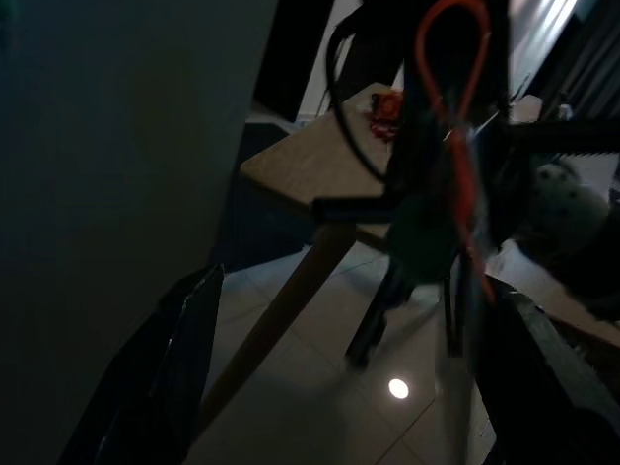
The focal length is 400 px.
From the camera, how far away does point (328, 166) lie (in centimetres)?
51.9

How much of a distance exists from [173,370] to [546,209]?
242 millimetres

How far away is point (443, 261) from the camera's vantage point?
8.8 cm

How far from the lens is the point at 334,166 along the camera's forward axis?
1.719ft

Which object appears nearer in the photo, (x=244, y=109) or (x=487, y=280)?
(x=487, y=280)

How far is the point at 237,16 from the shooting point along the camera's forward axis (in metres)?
0.34

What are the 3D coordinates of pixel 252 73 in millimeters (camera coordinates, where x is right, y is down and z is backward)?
(-56, -155, -383)

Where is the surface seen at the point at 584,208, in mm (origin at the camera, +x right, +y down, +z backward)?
(170, -15, -242)

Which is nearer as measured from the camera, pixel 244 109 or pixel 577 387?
pixel 577 387

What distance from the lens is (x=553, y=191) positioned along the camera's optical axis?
0.24 meters

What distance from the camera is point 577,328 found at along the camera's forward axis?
39.2cm

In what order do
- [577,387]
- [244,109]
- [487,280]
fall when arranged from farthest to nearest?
[244,109] → [487,280] → [577,387]

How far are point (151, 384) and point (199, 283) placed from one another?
30mm

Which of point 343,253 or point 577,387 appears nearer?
point 577,387

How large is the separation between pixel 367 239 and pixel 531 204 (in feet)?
0.72

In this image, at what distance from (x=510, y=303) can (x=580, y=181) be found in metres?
0.21

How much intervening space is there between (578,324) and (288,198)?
32.5 cm

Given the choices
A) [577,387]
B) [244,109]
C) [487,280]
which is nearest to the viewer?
[577,387]

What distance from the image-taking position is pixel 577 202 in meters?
0.24

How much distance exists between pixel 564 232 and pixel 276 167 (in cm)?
30.9

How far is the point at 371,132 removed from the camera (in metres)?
0.75

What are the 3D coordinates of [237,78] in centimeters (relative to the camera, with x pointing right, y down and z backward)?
(-6.9, -14.7, -37.4)

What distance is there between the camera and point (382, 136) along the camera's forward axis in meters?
0.75
